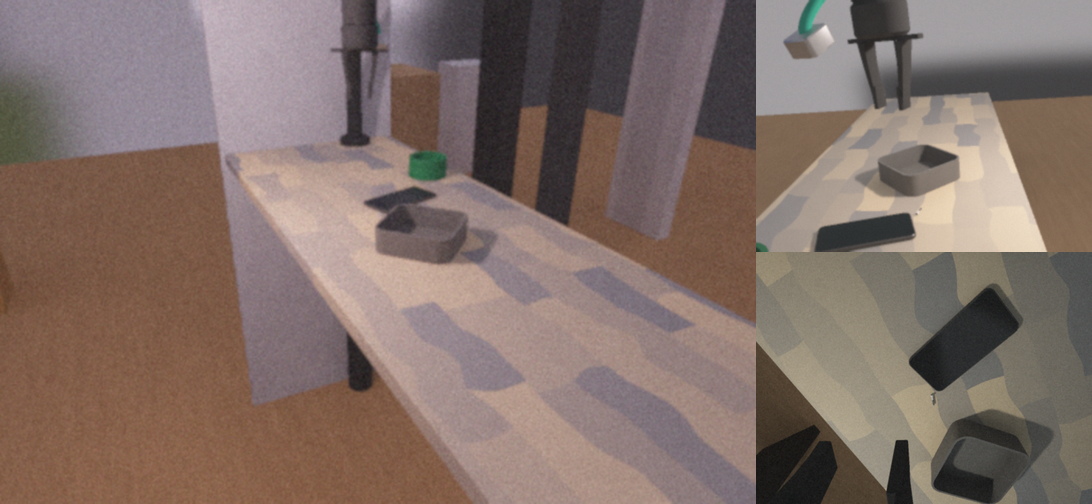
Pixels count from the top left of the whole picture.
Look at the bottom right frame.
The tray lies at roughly 40.7 centimetres from the camera.
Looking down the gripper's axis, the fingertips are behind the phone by 20.9 centimetres.
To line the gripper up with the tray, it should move 13.8 centimetres to the right and 23.4 centimetres down.
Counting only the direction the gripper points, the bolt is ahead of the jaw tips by 21.6 centimetres.
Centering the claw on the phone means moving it 9.1 centimetres to the right and 1.4 centimetres up.
